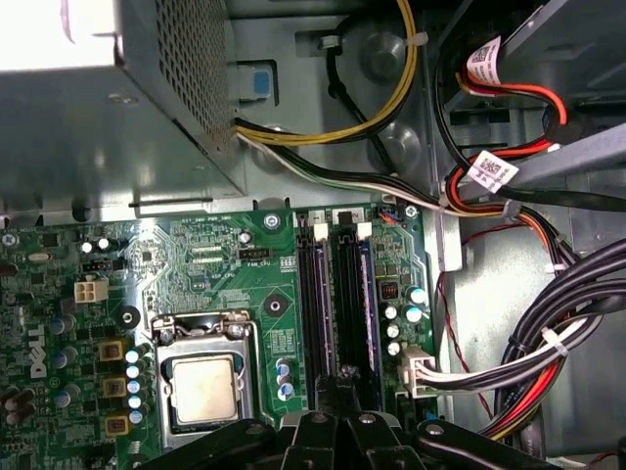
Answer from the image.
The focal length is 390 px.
- If arms enter from the left and right edges of the photo and the nearer arm always does the grasp, should the left arm take the square silver processor?
A) yes
B) no
- A
- Within the frame, could more equal-width items be lined up side by side to the right of the square silver processor than to its left?
A) no
B) yes
- B
